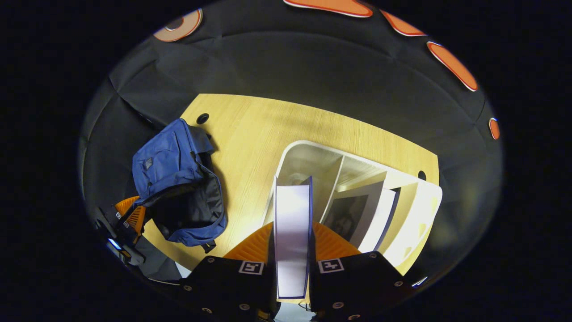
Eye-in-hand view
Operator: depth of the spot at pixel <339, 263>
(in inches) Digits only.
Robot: 2.4
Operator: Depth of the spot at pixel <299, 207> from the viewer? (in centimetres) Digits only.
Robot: 12.3
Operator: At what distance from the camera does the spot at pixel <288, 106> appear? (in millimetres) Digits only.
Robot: 430
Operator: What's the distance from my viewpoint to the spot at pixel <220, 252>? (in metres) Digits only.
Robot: 0.309
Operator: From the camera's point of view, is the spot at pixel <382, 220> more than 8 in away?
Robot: no
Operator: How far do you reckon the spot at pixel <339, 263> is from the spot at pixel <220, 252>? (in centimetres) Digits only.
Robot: 40.4
